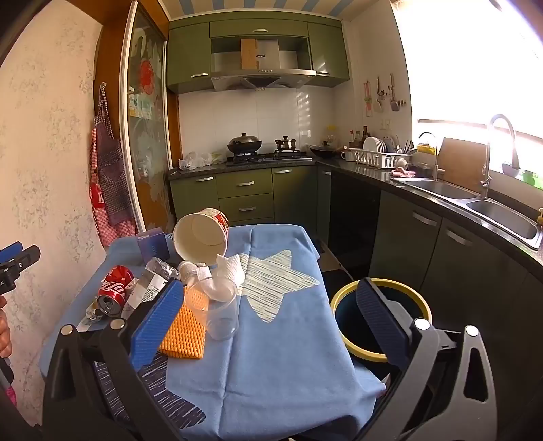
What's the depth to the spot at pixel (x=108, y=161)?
36.7 inches
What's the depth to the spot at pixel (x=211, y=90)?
71.7 inches
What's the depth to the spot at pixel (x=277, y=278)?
16.9 inches
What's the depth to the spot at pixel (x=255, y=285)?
16.2 inches
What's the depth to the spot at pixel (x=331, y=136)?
82.8 inches
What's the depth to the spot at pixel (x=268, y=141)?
83.0 inches
